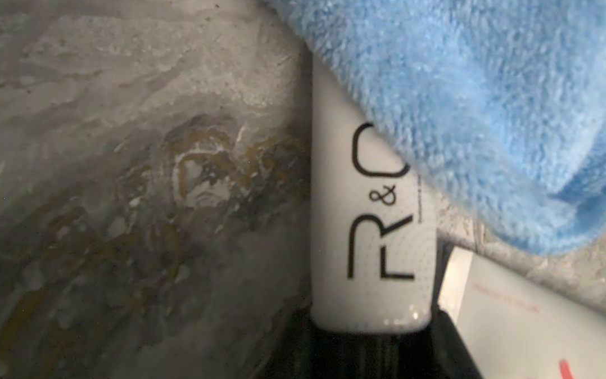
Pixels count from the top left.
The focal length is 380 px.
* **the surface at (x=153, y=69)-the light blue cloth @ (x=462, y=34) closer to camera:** light blue cloth @ (x=462, y=34)
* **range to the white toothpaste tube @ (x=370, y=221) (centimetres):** 8.8
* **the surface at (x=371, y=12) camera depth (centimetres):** 8.5
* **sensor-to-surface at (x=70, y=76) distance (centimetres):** 11.8
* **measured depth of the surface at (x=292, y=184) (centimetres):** 11.9
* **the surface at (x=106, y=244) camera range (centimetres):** 11.6
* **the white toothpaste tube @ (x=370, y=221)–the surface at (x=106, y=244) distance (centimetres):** 7.2
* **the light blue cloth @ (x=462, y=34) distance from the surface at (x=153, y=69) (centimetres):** 9.0
